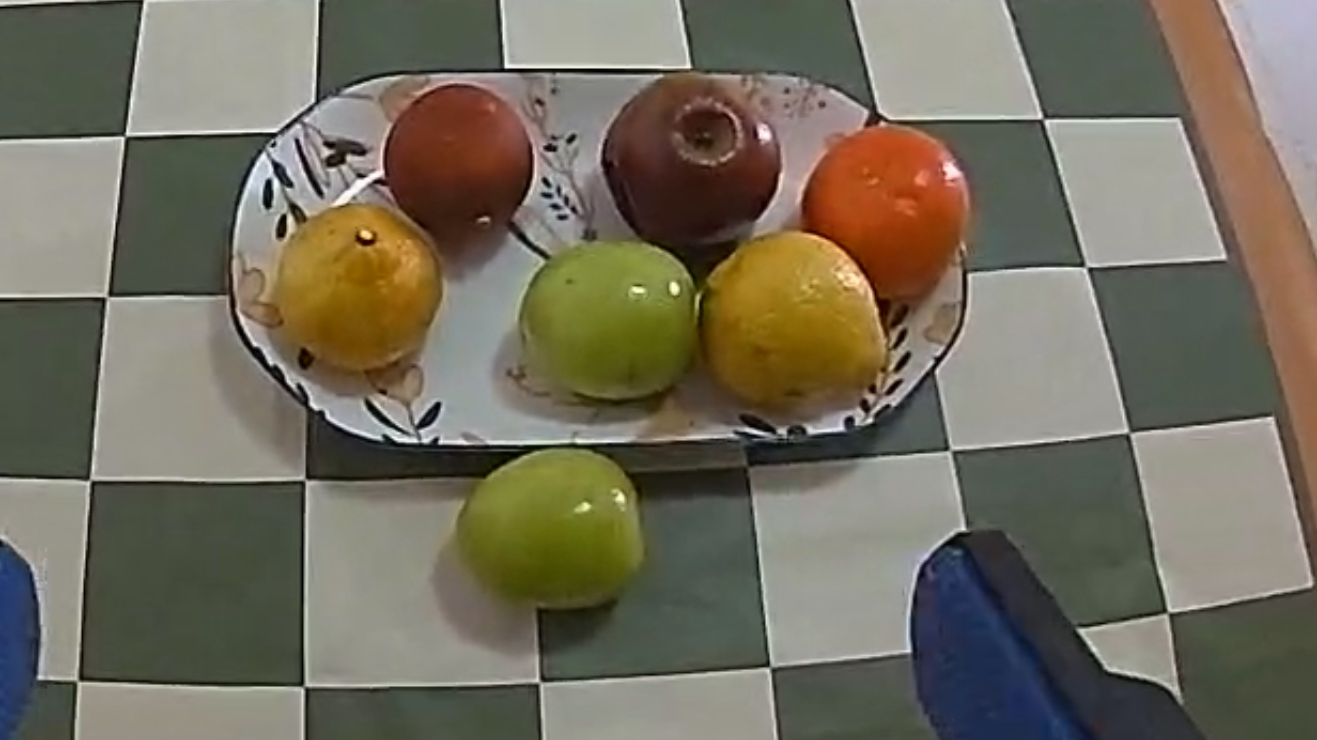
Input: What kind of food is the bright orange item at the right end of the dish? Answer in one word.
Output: Fruit
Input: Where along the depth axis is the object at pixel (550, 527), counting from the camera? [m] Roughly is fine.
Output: 0.41 meters
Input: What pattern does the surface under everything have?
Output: It has a checkered pattern of dark green and off-white squares.
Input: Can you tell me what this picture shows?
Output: Several round, colourful fruit-like items sit on a decorated white dish, with one more green one in front of it on the table and blue gripper fingers at the bottom edges.
